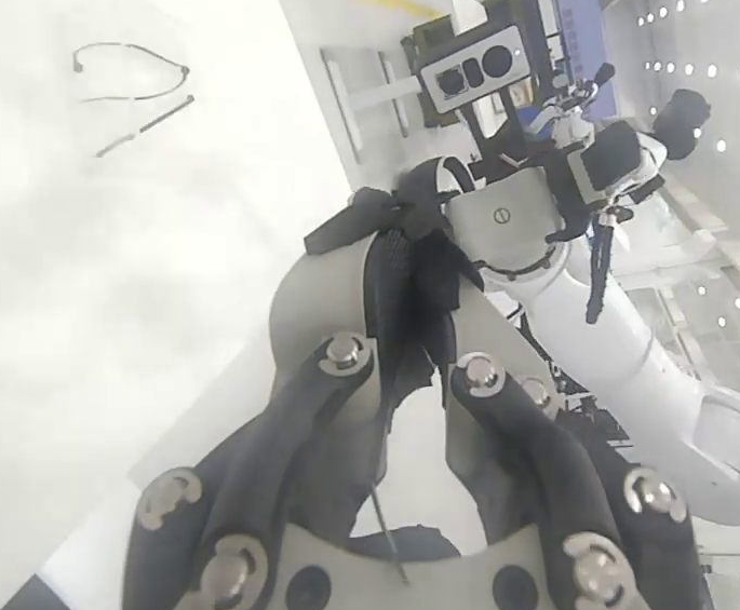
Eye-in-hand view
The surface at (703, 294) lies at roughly 5.6 m from the camera.
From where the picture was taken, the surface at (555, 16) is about 5.0 m away.
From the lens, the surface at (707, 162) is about 5.7 m away.
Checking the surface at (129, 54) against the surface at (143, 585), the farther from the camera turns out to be the surface at (129, 54).
